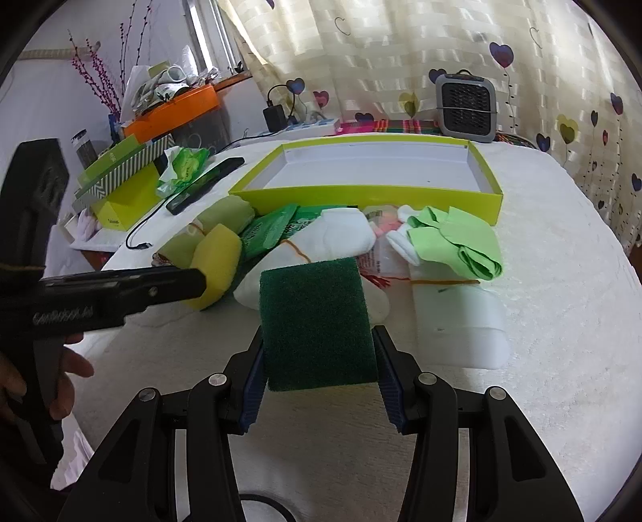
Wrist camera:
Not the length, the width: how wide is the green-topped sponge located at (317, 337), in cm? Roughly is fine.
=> I'd estimate 4 centimeters.
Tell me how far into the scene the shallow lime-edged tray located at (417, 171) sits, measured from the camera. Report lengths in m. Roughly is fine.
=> It's 0.27 meters away.
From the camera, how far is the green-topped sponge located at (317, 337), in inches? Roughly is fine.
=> 4 inches or so.
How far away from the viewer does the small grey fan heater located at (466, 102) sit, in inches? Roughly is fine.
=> Approximately 12 inches.
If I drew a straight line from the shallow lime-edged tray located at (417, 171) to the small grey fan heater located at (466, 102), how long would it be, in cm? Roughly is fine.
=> Looks like 24 centimeters.
